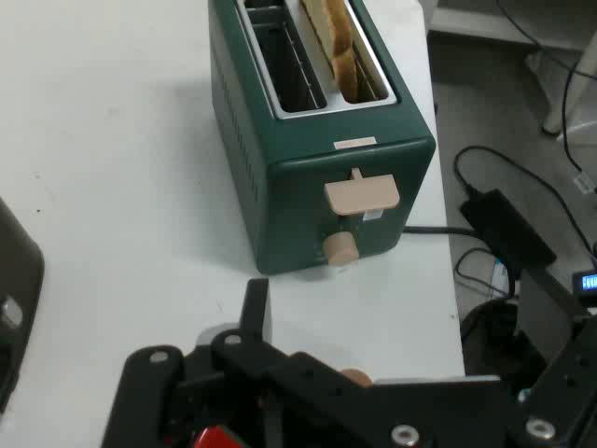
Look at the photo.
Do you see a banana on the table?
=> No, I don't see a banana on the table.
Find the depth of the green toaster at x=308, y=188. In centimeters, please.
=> 39.3
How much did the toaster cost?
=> I can't tell from the photo.
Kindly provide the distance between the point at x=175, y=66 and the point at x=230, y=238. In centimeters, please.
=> 23.9
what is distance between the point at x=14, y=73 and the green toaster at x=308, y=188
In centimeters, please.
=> 41.0
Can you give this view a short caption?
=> A green toaster with bread in one slot stands on a white table in front of a black gripper.
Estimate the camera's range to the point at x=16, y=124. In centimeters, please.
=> 57.7
